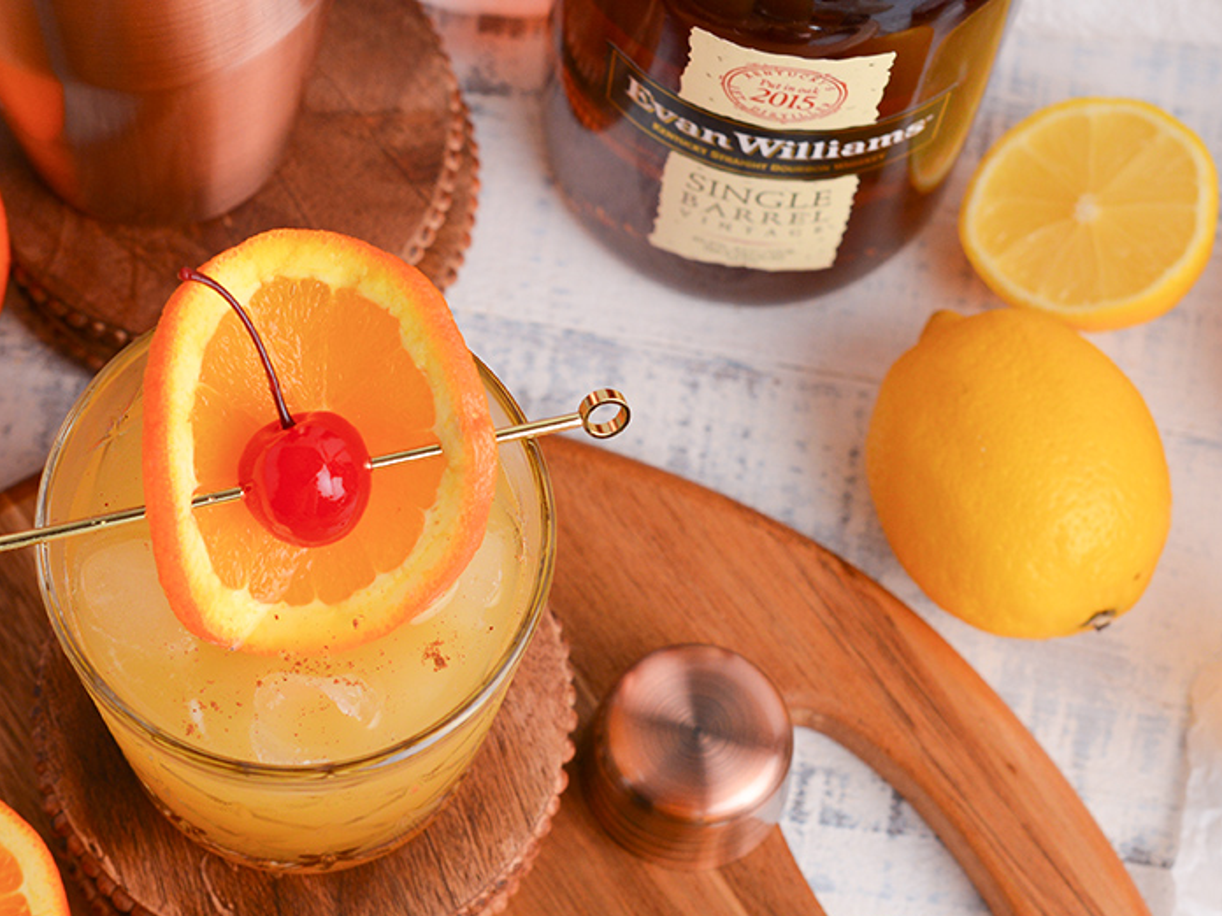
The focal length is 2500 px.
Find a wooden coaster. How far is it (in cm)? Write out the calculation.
Location: (309, 909)
Endpoints: (72, 873), (545, 834)
Size in pixels = √((545 − 72)² + (873 − 834)²) = 475 px
Real size ≈ 9.2 cm
Depth = focal length × real size / size in pixels = 2500 × 9.2 / 475 = 48.4 cm
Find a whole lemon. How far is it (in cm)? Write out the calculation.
Location: (1017, 476)
Endpoints: (933, 316), (1101, 623)
Size in pixels = √((1101 − 933)² + (623 − 316)²) = 350 px
Real size ≈ 7.1 cm
Depth = focal length × real size / size in pixels = 2500 × 7.1 / 350 = 50.7 cm
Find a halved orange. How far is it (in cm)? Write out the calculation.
Location: (346, 372)
Endpoints: (301, 646), (322, 234)
Size in pixels = √((322 − 301)² + (646 − 234)²) = 413 px
Real size ≈ 6.6 cm
Depth = focal length × real size / size in pixels = 2500 × 6.6 / 413 = 40.0 cm
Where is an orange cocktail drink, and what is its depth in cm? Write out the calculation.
Location: (294, 704)
Endpoints: (41, 578), (483, 729)
Size in pixels = √((483 − 41)² + (729 − 578)²) = 467 px
Real size ≈ 7.9 cm
Depth = focal length × real size / size in pixels = 2500 × 7.9 / 467 = 42.3 cm
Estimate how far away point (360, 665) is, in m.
0.417
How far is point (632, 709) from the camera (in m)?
0.494
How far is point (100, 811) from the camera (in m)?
0.489
